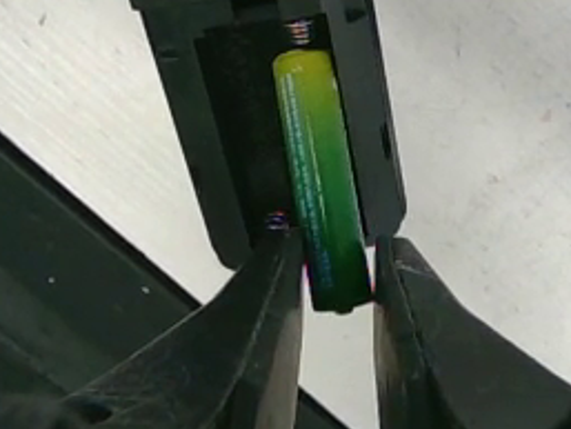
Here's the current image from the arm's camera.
<question>Is the green battery seen at 314,165 nearer than 6 cm to the camera or not?</question>
<answer>Nope.</answer>
<question>What is the depth value of point 23,214?</question>
<answer>Around 31.5 cm.</answer>
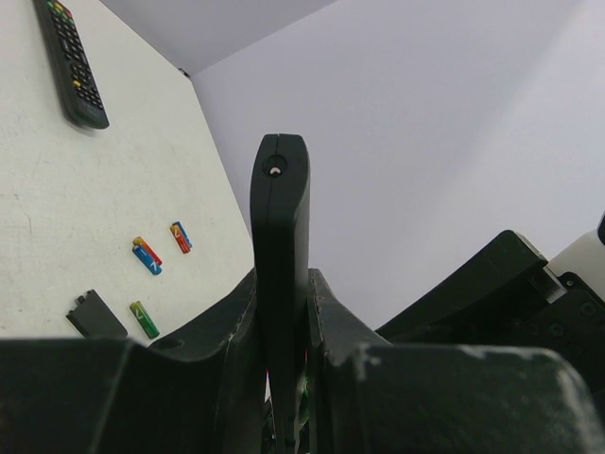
<question>Is the remote control seen at 278,236 nearer than 20 cm to the camera or not?</question>
<answer>Yep.</answer>
<question>What is the depth value of point 243,112?</question>
<answer>Around 89.1 cm.</answer>
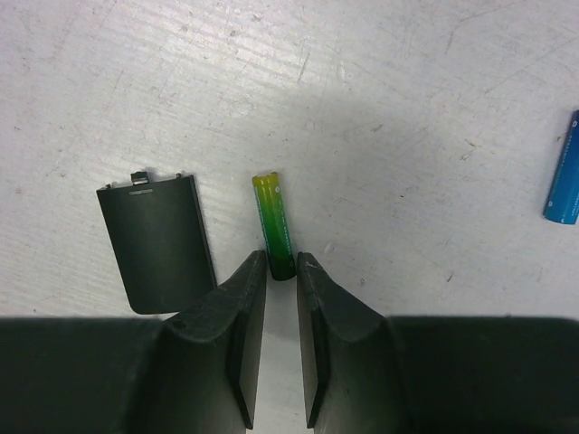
<question>Is the blue battery seen at 563,172 nearer than 5.9 cm to the camera or not?</question>
<answer>Nope.</answer>
<question>What is the depth value of the green-yellow battery seen at 274,221?</question>
<answer>Around 13.8 cm.</answer>
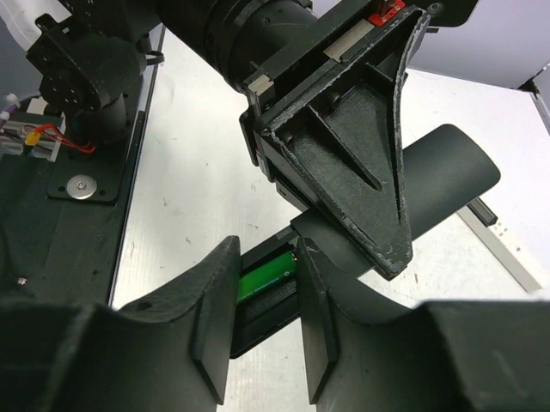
<question>Is the green battery seen at 266,276 nearer than 9 cm to the camera or not?</question>
<answer>Nope.</answer>
<question>What is the depth value of point 401,299?</question>
<answer>Around 40.2 cm.</answer>
